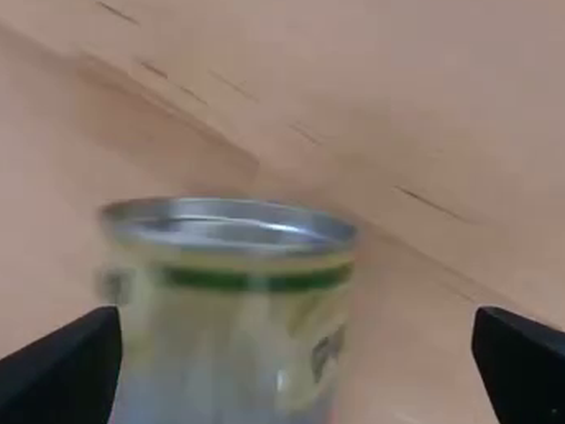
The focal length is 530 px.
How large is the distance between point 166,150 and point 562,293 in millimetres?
134

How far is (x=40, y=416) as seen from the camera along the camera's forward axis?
6.8cm

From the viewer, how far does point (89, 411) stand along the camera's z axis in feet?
0.28

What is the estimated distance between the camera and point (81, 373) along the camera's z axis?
0.266 feet

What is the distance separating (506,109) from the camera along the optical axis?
162mm

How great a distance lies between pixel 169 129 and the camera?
179mm

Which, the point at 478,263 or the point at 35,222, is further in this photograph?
the point at 35,222

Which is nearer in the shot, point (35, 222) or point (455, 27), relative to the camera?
point (455, 27)

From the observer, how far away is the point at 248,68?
0.17m

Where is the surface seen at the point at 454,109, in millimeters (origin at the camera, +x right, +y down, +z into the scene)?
(51, -31, 165)

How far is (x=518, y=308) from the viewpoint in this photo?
0.17 meters

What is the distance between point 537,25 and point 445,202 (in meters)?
0.06

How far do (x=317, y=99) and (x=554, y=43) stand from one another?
69 millimetres

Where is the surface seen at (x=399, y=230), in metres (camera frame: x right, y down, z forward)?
(0.037, 0.006, 0.172)

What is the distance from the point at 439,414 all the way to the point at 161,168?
124 millimetres

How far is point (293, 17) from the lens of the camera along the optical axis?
0.17 m

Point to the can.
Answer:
[229, 349]
